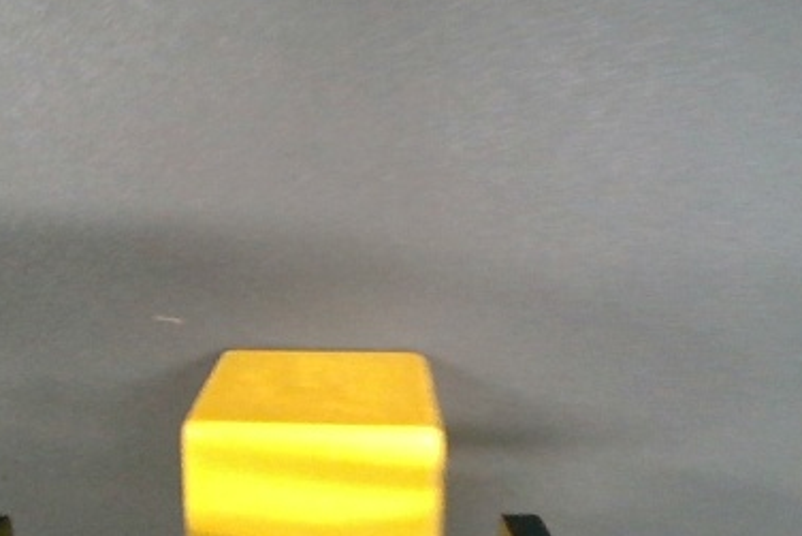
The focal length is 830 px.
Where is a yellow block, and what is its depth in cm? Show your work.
Position in the image: (314, 451)
Endpoints: (185, 502), (443, 506)
Span in pixels = sqrt((443 - 185)^2 + (506 - 502)^2) = 258 px
Physical span: about 4.9 cm
Depth = focal length * physical span / span in pixels = 830 * 4.9 / 258 = 15.8 cm
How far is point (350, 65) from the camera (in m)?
0.190
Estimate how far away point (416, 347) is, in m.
0.200
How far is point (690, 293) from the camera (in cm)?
19.5
